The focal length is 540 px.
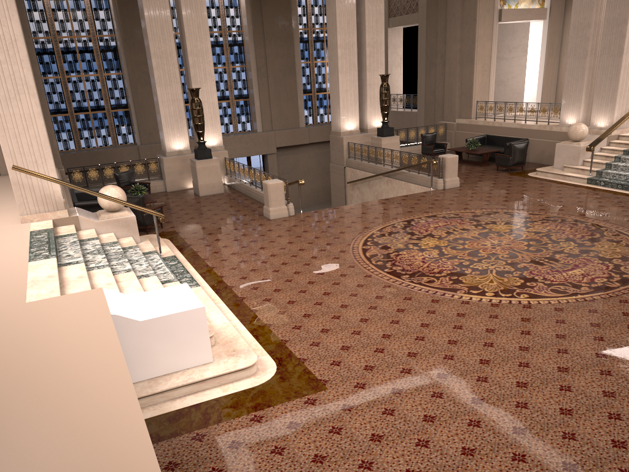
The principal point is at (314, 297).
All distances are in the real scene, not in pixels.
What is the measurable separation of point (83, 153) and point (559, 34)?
61.3ft

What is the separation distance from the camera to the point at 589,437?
15.2ft

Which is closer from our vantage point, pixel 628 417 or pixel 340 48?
pixel 628 417

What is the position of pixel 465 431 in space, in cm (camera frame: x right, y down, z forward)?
(135, 118, 481)

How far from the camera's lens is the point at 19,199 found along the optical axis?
892cm

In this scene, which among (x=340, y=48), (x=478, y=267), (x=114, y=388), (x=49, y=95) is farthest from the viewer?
(x=49, y=95)

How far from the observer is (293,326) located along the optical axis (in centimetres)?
701

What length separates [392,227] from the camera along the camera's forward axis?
11.1m

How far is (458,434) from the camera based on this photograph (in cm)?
477

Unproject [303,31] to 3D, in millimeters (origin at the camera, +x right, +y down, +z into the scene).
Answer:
(-470, -11653, 23675)

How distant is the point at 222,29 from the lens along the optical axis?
22.2 m

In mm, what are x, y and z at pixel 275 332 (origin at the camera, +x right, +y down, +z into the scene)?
(-495, 439, 6863)

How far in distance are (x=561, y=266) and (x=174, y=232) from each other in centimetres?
766

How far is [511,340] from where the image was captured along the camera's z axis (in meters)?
6.29

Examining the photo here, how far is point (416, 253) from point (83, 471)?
7230 millimetres

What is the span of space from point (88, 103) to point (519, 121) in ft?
52.3

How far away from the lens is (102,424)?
3.57 m

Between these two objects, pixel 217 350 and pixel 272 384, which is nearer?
pixel 272 384

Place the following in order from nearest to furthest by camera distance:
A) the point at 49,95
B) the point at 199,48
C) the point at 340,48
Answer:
the point at 199,48
the point at 340,48
the point at 49,95

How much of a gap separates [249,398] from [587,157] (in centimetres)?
1264

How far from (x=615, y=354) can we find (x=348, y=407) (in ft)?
9.91

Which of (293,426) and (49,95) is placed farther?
(49,95)

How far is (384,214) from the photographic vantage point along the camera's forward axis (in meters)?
12.0
